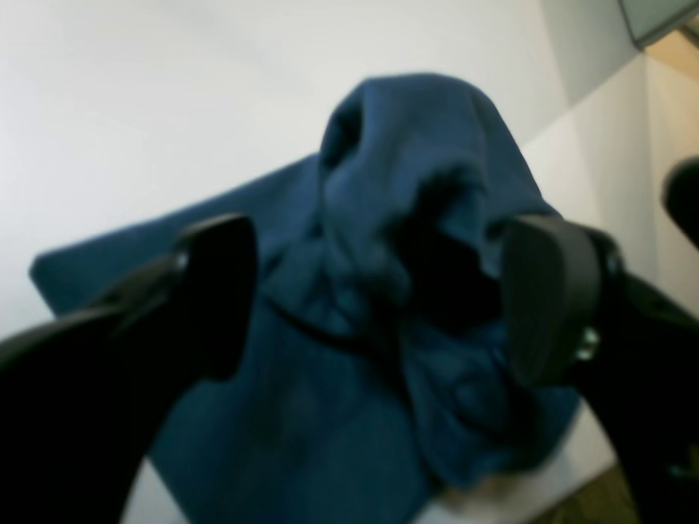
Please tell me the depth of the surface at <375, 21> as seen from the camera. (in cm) 25.3 cm or so.
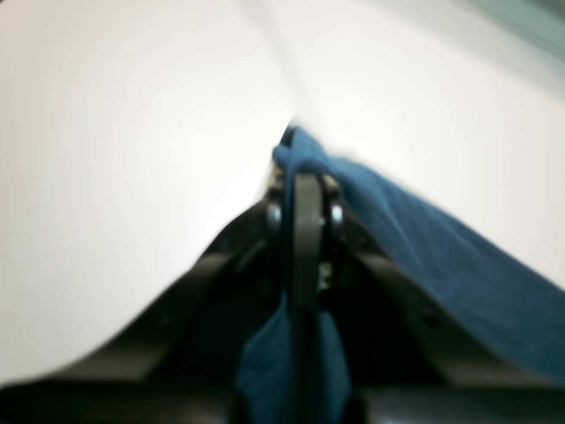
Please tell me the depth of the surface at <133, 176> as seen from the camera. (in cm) 23.6 cm or so.
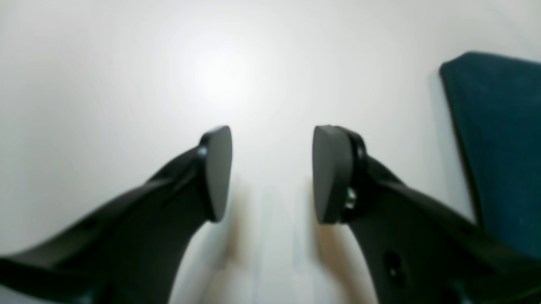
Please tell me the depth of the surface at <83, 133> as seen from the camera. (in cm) 14.8 cm or so.
